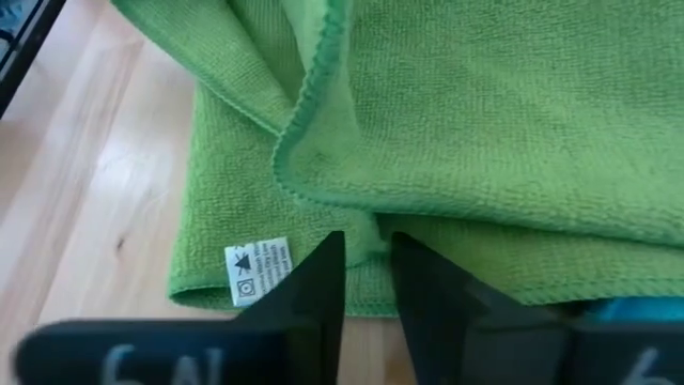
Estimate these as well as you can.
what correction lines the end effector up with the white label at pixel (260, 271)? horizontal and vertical Shift it 37 millimetres to the left and 8 millimetres down.
